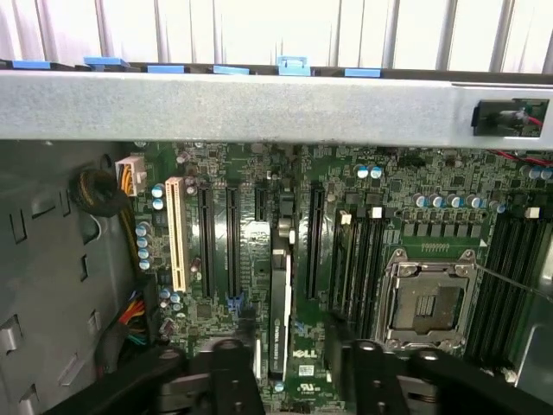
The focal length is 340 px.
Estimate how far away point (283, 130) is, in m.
0.089
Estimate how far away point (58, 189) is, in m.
0.175
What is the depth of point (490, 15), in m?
0.233
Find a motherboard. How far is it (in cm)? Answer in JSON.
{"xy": [263, 237], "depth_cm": 25.9}
